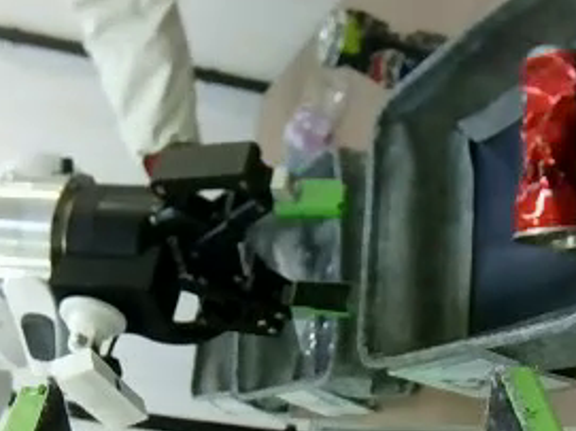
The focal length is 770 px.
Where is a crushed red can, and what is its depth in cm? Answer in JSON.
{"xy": [555, 213], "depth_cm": 42.0}
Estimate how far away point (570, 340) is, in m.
0.359
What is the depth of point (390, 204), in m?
0.602
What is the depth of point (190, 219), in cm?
42.8
